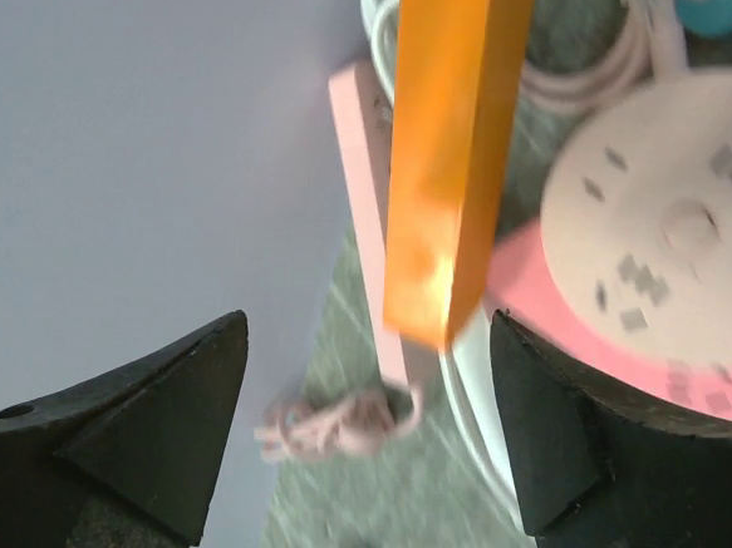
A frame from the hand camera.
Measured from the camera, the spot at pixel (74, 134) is 216 millimetres away.
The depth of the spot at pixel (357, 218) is 304 millimetres.
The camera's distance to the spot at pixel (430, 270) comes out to 196 millimetres.
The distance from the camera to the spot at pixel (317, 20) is 262 millimetres.
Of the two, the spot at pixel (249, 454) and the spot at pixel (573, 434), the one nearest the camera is the spot at pixel (573, 434).
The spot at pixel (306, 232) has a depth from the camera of 365 millimetres.
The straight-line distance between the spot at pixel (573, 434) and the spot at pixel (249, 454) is 488 millimetres.
